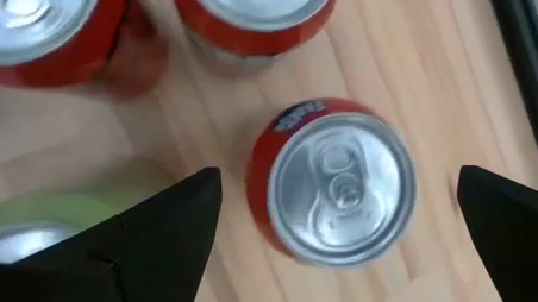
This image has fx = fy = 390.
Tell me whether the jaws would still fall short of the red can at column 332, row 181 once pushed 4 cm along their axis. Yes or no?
No
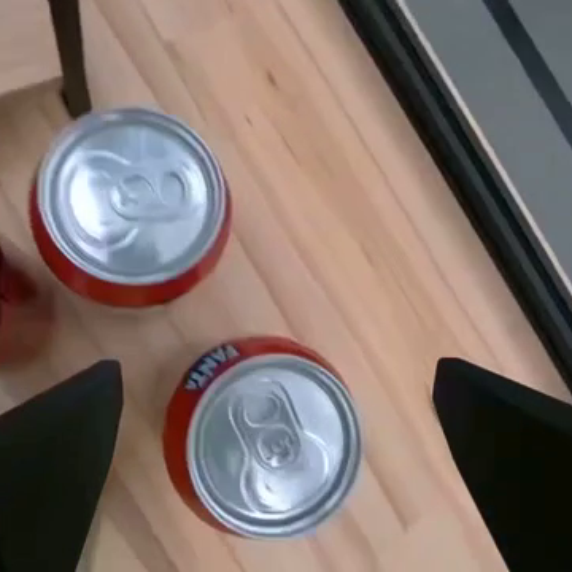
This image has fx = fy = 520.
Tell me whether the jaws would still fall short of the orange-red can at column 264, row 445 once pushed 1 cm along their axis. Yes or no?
Yes
